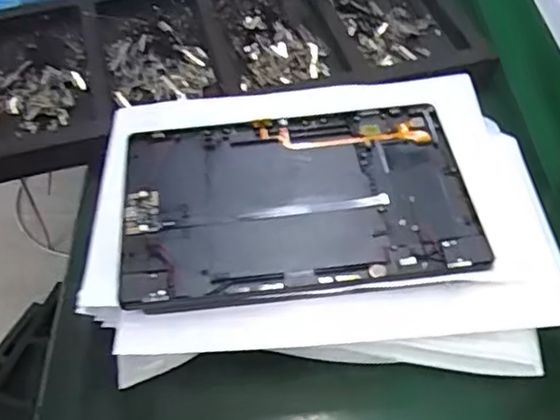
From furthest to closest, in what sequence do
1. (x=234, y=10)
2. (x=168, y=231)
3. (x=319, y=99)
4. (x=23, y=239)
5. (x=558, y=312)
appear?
1. (x=23, y=239)
2. (x=234, y=10)
3. (x=319, y=99)
4. (x=168, y=231)
5. (x=558, y=312)

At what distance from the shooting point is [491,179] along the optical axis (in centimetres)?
43.7

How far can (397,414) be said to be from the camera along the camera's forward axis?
39.0cm

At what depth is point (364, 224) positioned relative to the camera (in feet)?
1.373

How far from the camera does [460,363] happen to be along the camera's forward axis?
1.263ft

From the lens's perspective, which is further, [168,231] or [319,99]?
[319,99]

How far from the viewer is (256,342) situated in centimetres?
37.3

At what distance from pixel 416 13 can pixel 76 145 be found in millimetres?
350

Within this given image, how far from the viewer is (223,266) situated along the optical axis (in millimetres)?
400

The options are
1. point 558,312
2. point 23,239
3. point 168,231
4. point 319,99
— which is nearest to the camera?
point 558,312

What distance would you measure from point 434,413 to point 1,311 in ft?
4.207

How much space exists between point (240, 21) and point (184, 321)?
37.3 cm

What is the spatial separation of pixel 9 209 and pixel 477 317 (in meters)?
1.299

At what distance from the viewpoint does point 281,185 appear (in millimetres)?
438

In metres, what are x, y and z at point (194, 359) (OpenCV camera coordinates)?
(-0.058, 0.101, 0.420)

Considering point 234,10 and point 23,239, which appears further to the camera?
point 23,239

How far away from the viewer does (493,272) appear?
1.277 ft

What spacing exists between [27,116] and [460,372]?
440 mm

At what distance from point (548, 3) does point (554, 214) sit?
36.3cm

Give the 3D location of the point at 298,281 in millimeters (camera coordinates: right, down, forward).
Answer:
(11, 45, 391)

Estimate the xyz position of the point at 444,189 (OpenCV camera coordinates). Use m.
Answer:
(0.114, -0.014, 0.433)

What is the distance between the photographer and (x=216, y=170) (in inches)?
18.04

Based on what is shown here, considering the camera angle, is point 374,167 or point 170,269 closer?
point 170,269
